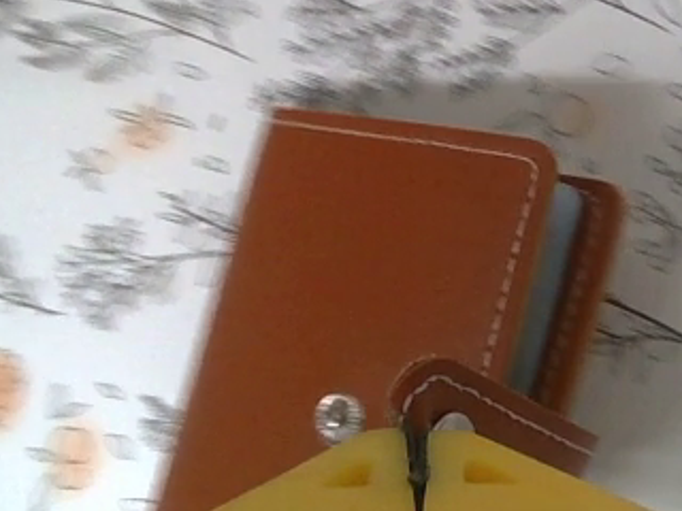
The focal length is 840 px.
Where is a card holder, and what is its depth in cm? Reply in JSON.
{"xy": [388, 241], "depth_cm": 14.0}
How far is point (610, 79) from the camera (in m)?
0.173
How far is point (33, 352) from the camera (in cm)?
19.0
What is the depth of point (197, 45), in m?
0.194
